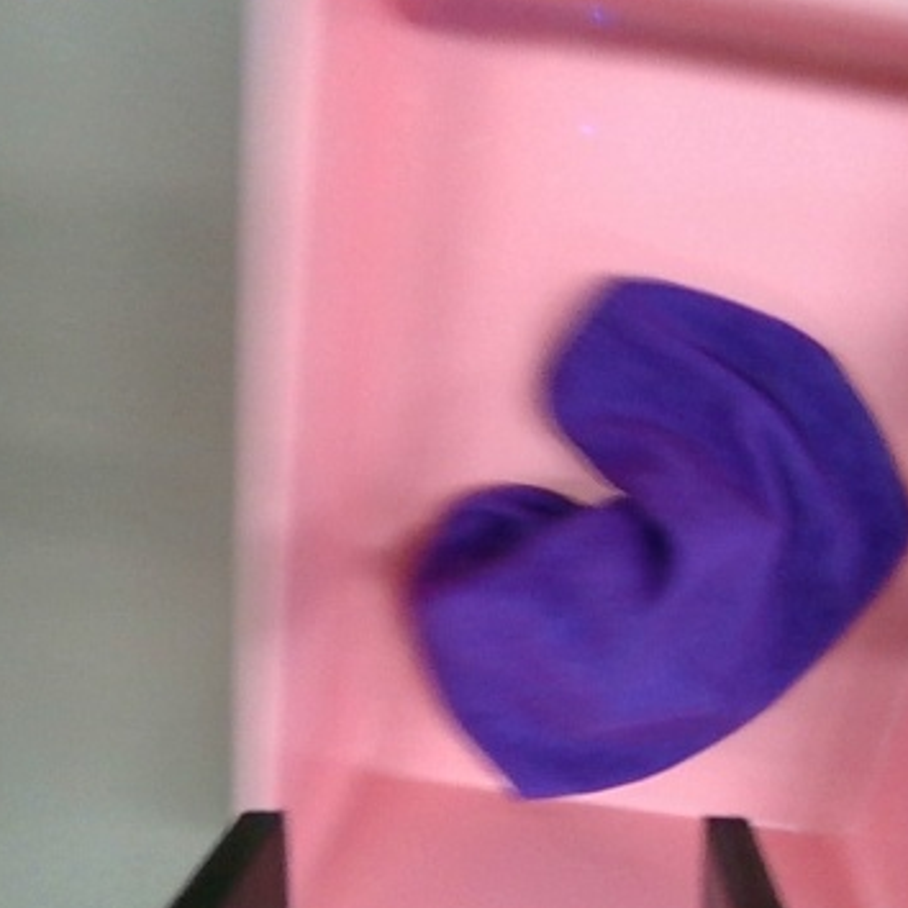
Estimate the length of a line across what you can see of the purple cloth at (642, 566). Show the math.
Real size ≈ 20.2 cm
Edge pixels: (492, 761), (815, 343)
Size in the image = √((815 - 492)² + (761 - 343)²) = 528 px
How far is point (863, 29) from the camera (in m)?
0.26
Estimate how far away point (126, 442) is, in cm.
36.5
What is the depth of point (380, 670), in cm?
40.0
